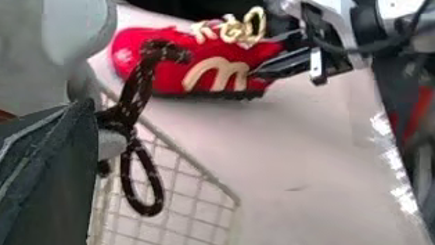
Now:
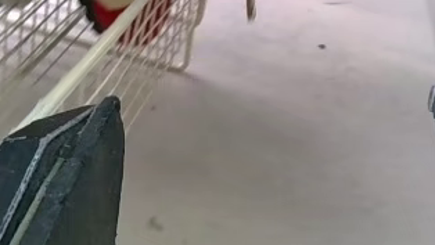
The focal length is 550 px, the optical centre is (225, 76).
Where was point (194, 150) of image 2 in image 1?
out of view
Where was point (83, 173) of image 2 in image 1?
on the gripper
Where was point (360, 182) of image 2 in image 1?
out of view
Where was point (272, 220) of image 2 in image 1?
out of view
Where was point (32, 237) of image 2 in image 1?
on the gripper
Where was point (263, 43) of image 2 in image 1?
out of view
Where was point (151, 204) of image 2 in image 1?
out of view
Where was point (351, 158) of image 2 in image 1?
out of view
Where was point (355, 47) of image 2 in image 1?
out of view
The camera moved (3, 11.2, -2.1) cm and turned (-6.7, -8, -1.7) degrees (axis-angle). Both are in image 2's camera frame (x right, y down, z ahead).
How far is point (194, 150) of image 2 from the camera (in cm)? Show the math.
In image 1: out of view, so can't triangulate
Depth ≈ 29.9 cm
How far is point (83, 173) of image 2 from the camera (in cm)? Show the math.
In image 1: it moves with the camera, so can't triangulate
Depth ≈ 7.2 cm
